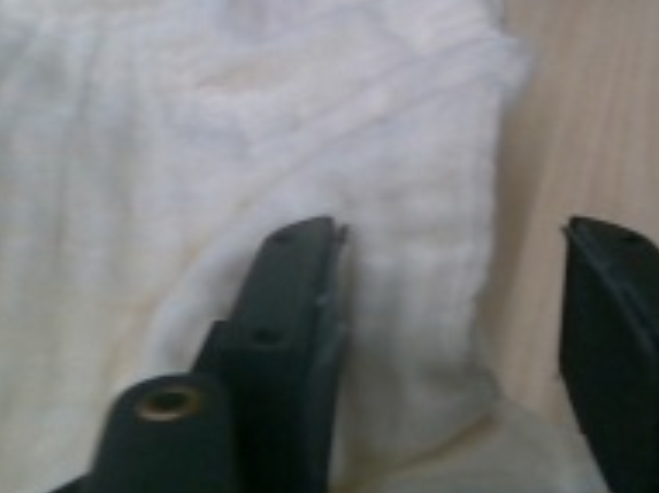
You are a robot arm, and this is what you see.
1. Estimate the distance that separates the spot at pixel (398, 298) and the spot at pixel (32, 153). I need it in inches. Answer in a sentence.
The spot at pixel (398, 298) and the spot at pixel (32, 153) are 2.5 inches apart.
2. How far does the camera sit from the spot at pixel (15, 146)? I need it in inches. Answer in a sentence.
Seen from the camera, the spot at pixel (15, 146) lies at a depth of 4.7 inches.
3. The spot at pixel (253, 353) to the spot at pixel (132, 443), how far? I need it in inches. Answer in a sentence.
The 3D distance between the spot at pixel (253, 353) and the spot at pixel (132, 443) comes to 0.6 inches.
4. From the camera's point of view, which is nearer: the spot at pixel (132, 443) or the spot at pixel (122, 298)? Answer in a sentence.
Between the spot at pixel (122, 298) and the spot at pixel (132, 443), the nearer to the camera turns out to be the spot at pixel (132, 443).
